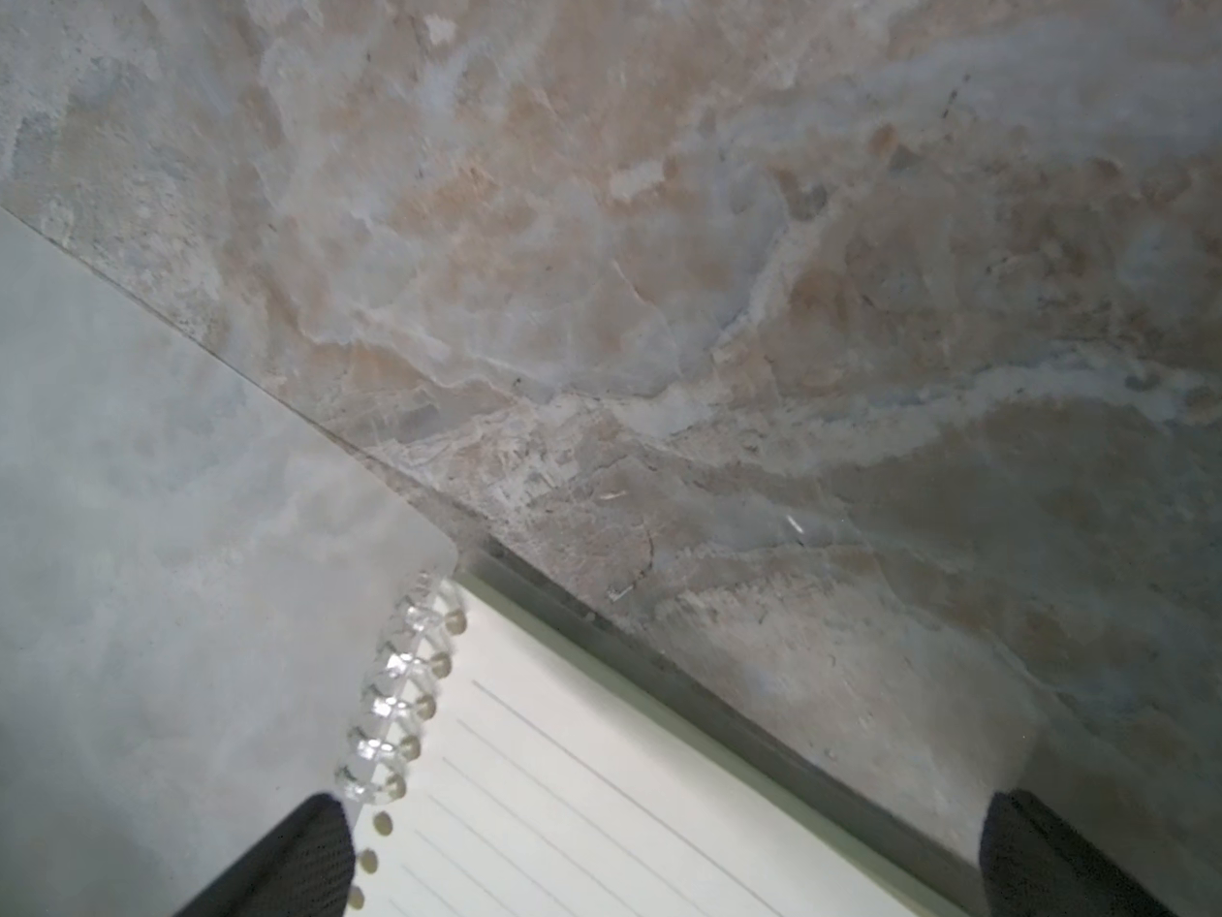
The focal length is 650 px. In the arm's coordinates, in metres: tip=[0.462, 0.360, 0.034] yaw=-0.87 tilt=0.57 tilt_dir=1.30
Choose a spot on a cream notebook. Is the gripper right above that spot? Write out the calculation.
Cream notebook: pixel (592, 895)
Going straight down, the gripper lands at: (699, 759)
Offset right in the image ≈ -0.021 m
Offset up in the image ≈ -0.028 m
Image right, in the arm's axes = (cos(yaw), sin(yaw)) = (cos(-0.87), sin(-0.87)) = (0.645, -0.764)
Image up, in the arm's axes = (-sin(yaw), cos(yaw)) = (0.764, 0.645)
Move = offset right × image right + offset up × image up = -0.021 × (0.645, -0.764) + (-0.028) × (0.764, 0.645) = (-0.035, -0.002) m
Goal = tip + move = (0.462, 0.360) + (-0.035, -0.002) = (0.427, 0.358) m
Distance to move = √((-0.035)² + (-0.002)²) = 0.035 m
Lined up (within 0.02 m)? 0.035 ≥ 0.02, so no
